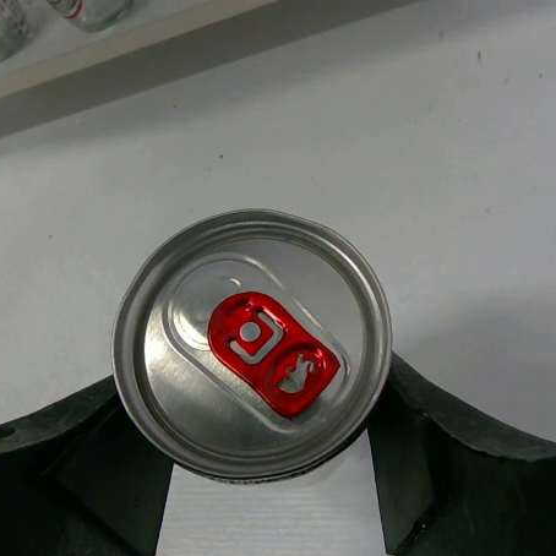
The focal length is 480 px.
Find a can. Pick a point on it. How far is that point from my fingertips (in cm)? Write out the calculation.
Where the fingertips would meet: at (274, 351), depth ~ 14.9 cm
Can: at (252, 330), depth ~ 8.8 cm
Forward = object depth - fingertip depth = 8.8 - 14.9 = -6.1 cm
Right of the fingertips ~ -0.2 cm
Down from the fingertips ~ -1.1 cm
Total distance = sqrt(forward**2 + right**2 + down**2) = sqrt((-6.1)**2 + (-0.2)**2 + (-1.1)**2) = 6.2 cm
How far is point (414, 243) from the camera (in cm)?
28.6
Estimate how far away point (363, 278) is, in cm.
9.3
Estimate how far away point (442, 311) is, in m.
0.266
